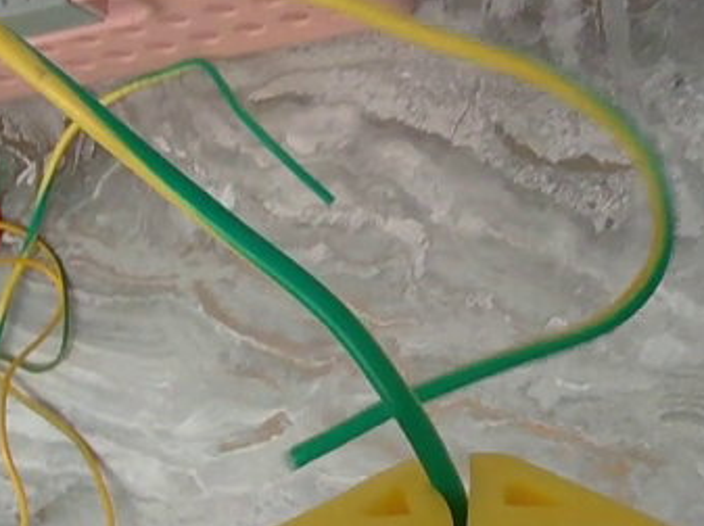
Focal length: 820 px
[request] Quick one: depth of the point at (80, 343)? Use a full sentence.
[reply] From the viewpoint of this photo, the point at (80, 343) is 0.275 meters away.
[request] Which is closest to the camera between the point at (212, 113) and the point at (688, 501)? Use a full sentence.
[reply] Of the point at (688, 501) and the point at (212, 113), the one nearer the lens is the point at (688, 501).
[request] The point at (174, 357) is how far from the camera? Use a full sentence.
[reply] The distance from the camera to the point at (174, 357) is 0.261 meters.
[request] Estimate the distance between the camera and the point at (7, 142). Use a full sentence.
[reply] From where the picture was taken, the point at (7, 142) is about 0.296 meters away.
